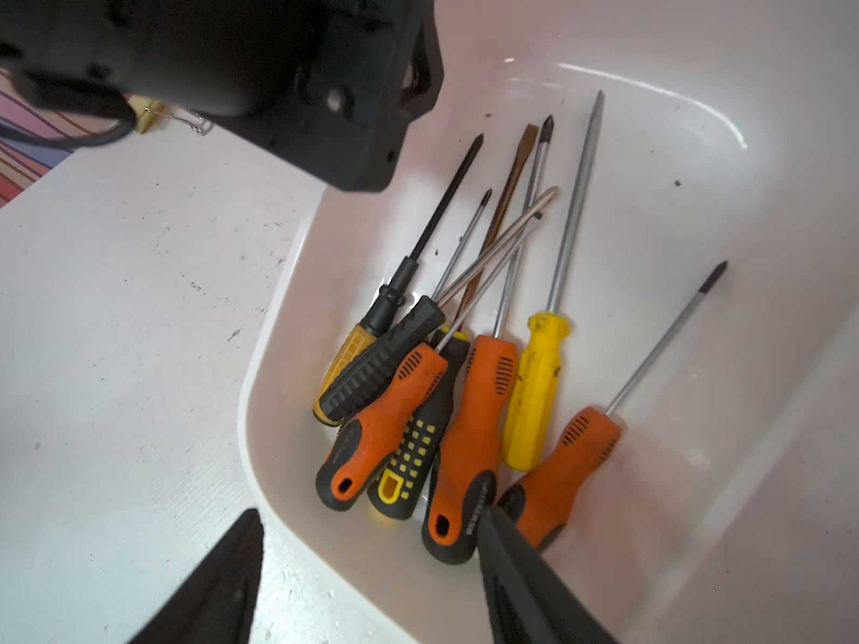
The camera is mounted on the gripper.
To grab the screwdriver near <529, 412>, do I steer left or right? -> right
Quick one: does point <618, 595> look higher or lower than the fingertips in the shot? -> lower
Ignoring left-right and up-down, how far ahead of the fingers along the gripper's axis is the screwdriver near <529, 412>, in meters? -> about 0.074 meters
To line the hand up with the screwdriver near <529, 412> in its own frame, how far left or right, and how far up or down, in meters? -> right 0.071 meters; down 0.025 meters
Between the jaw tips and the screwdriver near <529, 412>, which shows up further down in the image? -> the jaw tips
